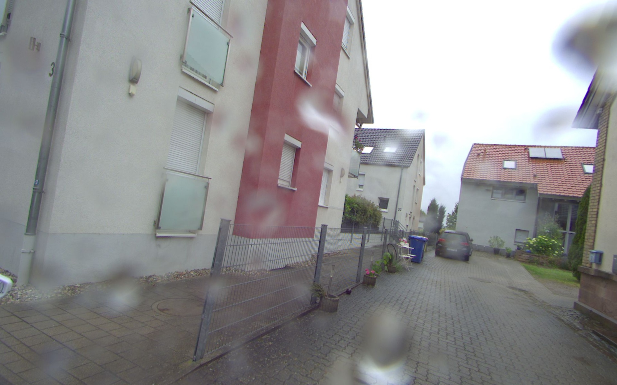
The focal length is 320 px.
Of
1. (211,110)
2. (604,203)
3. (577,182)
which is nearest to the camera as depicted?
(211,110)

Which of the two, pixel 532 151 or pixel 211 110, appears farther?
pixel 532 151

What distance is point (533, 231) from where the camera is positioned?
81.2 ft

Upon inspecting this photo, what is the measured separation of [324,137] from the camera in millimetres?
9861

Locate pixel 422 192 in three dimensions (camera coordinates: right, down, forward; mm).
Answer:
(11935, -816, 33541)

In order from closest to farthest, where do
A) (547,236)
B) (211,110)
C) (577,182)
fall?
(211,110) → (547,236) → (577,182)

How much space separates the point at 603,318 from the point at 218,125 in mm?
9498

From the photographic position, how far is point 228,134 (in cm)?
682

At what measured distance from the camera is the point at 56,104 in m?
4.22

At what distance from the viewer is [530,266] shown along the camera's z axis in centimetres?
1821

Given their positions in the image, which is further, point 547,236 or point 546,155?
point 546,155

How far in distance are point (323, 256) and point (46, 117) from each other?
28.6ft

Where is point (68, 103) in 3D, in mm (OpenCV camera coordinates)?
(-3186, -1247, 4192)

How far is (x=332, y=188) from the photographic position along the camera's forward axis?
12.2 meters

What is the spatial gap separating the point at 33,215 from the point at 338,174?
9.72 meters

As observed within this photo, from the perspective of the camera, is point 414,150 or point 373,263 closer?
point 373,263

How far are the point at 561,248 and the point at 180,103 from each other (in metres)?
23.9

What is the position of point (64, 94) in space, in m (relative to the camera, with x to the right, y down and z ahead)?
(-3.30, -1.37, 4.26)

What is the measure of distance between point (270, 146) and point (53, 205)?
4251 mm

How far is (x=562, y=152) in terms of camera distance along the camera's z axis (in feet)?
90.7

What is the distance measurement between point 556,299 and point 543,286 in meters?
2.41

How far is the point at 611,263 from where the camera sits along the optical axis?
7.37 m

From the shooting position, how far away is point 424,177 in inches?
1302
